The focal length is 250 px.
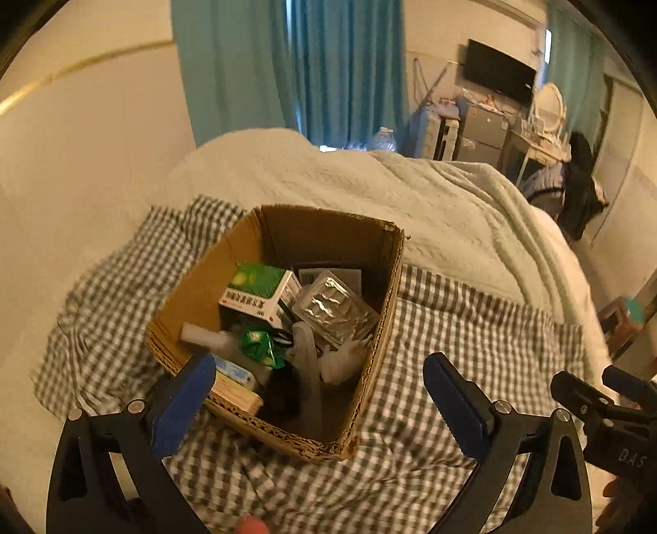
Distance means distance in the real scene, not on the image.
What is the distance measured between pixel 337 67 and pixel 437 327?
6.909ft

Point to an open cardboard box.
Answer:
[372,304]

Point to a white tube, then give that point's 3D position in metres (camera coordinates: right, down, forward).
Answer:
[205,335], at (-0.132, 0.065, 0.267)

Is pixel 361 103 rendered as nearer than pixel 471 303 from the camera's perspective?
No

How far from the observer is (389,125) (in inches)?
70.00

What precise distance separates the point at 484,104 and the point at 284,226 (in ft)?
6.798

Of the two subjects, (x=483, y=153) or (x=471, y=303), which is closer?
(x=471, y=303)

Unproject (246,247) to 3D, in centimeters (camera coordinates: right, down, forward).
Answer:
(-10.6, -4.5, 35.1)

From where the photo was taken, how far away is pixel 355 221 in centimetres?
32.5

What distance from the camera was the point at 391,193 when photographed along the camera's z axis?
596 millimetres

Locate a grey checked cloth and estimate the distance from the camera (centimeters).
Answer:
(472,329), 37.3 centimeters

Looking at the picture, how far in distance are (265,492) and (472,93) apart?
2497mm

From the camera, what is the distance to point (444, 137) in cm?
147.7

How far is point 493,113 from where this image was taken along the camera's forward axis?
4.090 ft

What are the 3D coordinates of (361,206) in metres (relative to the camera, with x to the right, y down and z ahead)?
(0.094, -0.165, 0.553)

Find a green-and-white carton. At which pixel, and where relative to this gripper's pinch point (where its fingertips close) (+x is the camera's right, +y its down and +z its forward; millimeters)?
(259, 290), offset (-76, -21, 178)

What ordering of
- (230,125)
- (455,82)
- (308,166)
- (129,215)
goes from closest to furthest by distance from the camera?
(129,215)
(308,166)
(230,125)
(455,82)

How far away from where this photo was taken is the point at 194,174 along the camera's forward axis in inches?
22.60

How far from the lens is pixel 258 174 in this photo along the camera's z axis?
61.4cm

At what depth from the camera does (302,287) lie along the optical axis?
35.2cm

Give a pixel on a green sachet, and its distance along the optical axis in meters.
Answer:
(257, 343), 0.262 meters

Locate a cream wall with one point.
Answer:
(82,144)

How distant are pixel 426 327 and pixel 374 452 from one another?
8.51 inches
